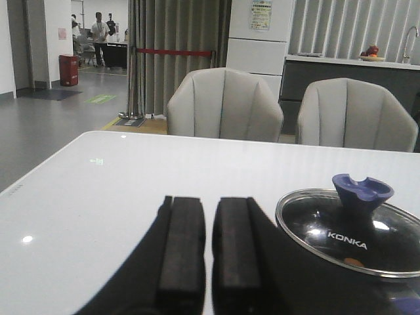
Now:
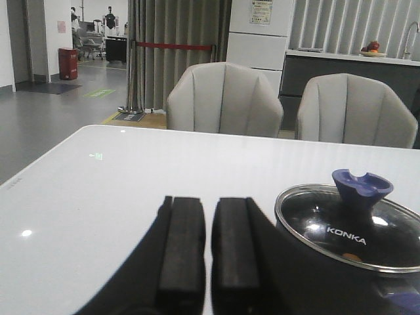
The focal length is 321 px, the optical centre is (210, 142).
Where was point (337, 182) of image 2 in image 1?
[337, 187]
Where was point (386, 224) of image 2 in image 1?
[387, 228]
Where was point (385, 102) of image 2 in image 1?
[385, 106]
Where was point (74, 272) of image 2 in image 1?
[75, 279]
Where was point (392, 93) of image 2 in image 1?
[392, 97]
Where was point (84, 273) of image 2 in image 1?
[85, 279]
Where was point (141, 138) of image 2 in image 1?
[141, 143]
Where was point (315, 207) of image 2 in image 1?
[316, 212]
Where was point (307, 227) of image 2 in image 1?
[308, 232]
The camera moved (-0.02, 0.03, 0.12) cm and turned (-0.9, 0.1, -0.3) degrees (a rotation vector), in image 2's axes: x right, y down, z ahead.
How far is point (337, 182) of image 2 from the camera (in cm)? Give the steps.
In image 1: (337, 187)
Lens distortion: small
With the camera's turn undone = (337, 187) rotated by (0.9, -0.1, 0.3) degrees = (336, 183)
Parallax in x = 336 - 337 = -1 px, too small to triangulate
Depth by eye: about 34.4 cm
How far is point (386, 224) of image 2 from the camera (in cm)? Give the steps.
In image 1: (387, 228)
Lens distortion: small
With the camera's turn undone = (387, 228) rotated by (0.9, -0.1, 0.3) degrees = (385, 223)
Parallax in x = 385 - 386 = -1 px, too small to triangulate
Depth by eye: about 34.0 cm
